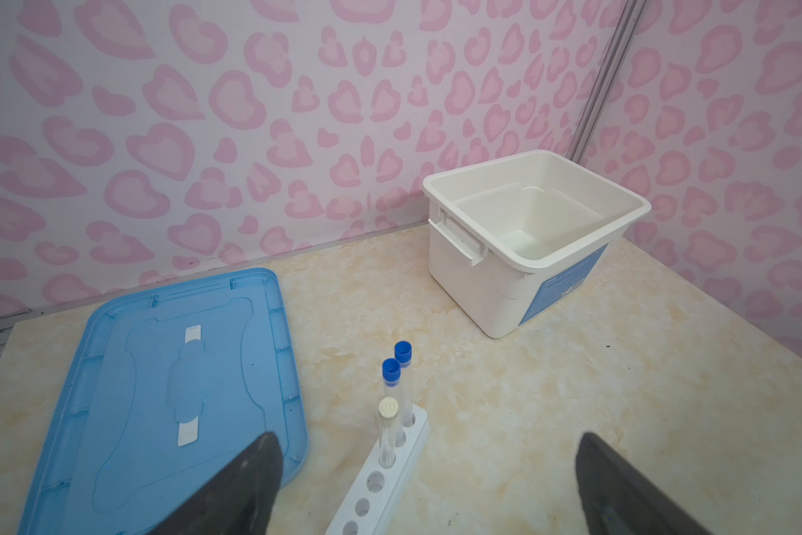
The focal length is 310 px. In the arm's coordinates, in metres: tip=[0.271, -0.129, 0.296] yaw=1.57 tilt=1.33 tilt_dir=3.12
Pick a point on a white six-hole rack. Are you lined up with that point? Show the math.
White six-hole rack: at (373, 495)
Where the gripper would land, going straight down: below the picture
Error right in the picture ≈ -0.021 m
Error up in the picture ≈ 0.055 m
Picture right, in the arm's axes = (cos(yaw), sin(yaw)) = (cos(1.57), sin(1.57)) = (0.001, 1.000)
Picture up, in the arm's axes = (-sin(yaw), cos(yaw)) = (-1.000, 0.001)
Move = error right × picture right + error up × picture up = -0.021 × (0.001, 1.000) + 0.055 × (-1.000, 0.001) = (-0.055, -0.021) m
New position = tip + move = (0.271, -0.129) + (-0.055, -0.021) = (0.216, -0.150) m
Length of the move = √((-0.055)² + (-0.021)²) = 0.059 m
Lined up (within 0.02 m)? 0.059 ≥ 0.02, so no
